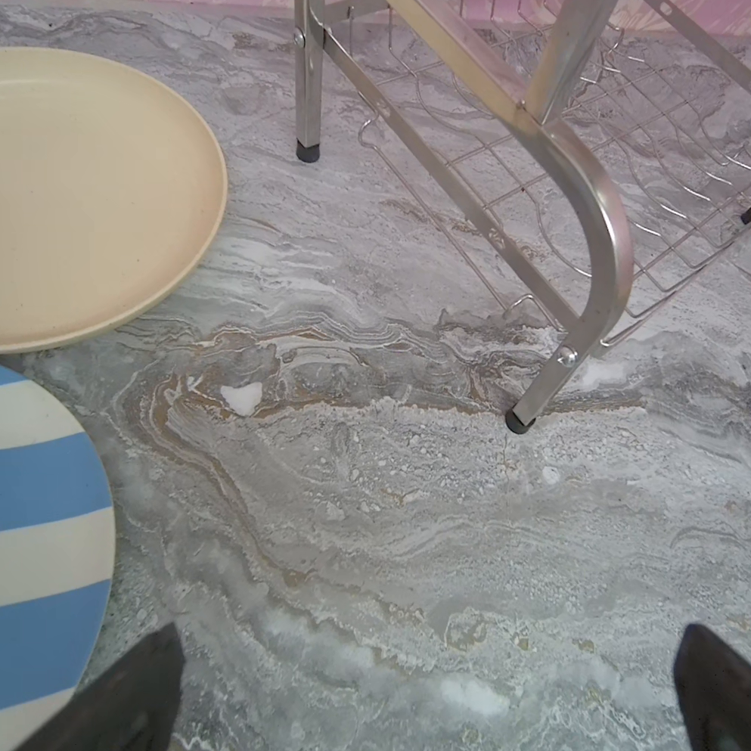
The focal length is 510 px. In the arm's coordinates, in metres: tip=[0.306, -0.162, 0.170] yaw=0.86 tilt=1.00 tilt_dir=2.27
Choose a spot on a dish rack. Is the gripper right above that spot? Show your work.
Dish rack: at (552, 120)
Going straight down, the gripper lands at: (337, 666)
Error right in the image ≈ 0.051 m
Error up in the image ≈ 0.166 m
Image right, in the arm's axes = (cos(yaw), sin(yaw)) = (cos(0.86), sin(0.86)) = (0.652, 0.758)
Image up, in the arm's axes = (-sin(yaw), cos(yaw)) = (-0.758, 0.652)
Move = error right * image right + error up * image up = 0.051 * (0.652, 0.758) + 0.166 * (-0.758, 0.652) = (-0.093, 0.147) m
Target = tip + move = (0.306, -0.162) + (-0.093, 0.147) = (0.213, -0.015) m
Length of the move = sqrt((-0.093)^2 + 0.147^2) = 0.174 m
Lined up (within 0.02 m)? 0.174 >= 0.02, so no
